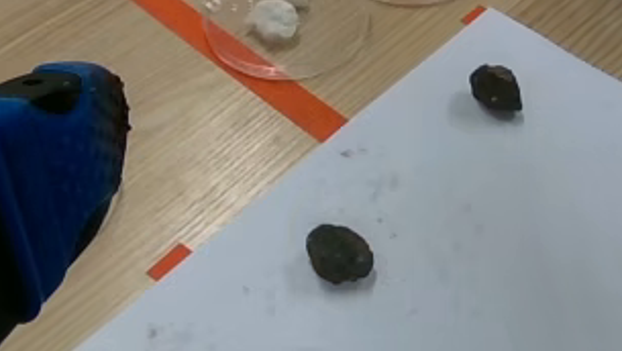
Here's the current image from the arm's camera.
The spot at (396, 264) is 0.0 centimetres above the table.
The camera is 30.6 centimetres above the table.
